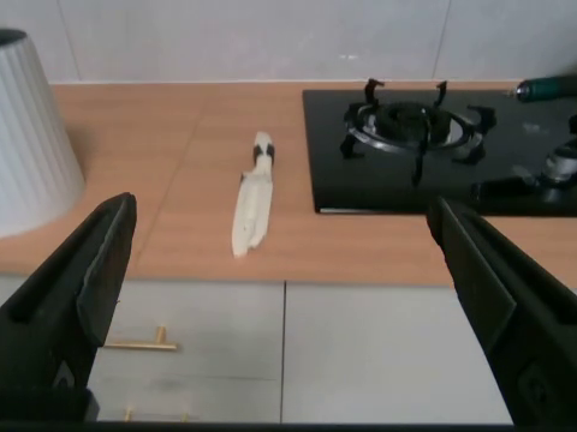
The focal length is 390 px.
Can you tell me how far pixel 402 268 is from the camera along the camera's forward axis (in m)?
0.416

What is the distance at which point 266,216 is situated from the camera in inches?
18.10

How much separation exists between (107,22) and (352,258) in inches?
28.90

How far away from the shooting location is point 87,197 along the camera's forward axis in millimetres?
490

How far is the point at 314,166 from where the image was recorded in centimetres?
55.5

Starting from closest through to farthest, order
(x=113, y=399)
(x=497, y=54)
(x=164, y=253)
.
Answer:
(x=164, y=253)
(x=113, y=399)
(x=497, y=54)

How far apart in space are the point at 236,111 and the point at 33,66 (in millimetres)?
358

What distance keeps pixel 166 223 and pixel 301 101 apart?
16.18 inches

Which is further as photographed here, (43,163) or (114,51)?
(114,51)

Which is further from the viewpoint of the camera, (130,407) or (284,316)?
(130,407)

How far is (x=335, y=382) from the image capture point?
0.610 metres

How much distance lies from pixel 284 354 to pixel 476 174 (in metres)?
0.362

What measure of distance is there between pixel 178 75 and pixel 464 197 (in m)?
0.654

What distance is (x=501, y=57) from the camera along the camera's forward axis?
86.0 cm

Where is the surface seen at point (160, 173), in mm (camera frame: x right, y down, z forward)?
(-181, -60, 537)

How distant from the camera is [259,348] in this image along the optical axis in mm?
544

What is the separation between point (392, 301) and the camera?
1.507 feet

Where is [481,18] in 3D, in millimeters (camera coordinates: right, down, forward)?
(381, -394, 809)

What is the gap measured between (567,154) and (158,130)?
596 millimetres

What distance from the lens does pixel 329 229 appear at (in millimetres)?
452

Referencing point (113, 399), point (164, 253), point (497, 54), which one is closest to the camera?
point (164, 253)

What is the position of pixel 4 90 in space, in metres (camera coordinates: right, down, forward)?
(-0.286, -0.126, 0.368)
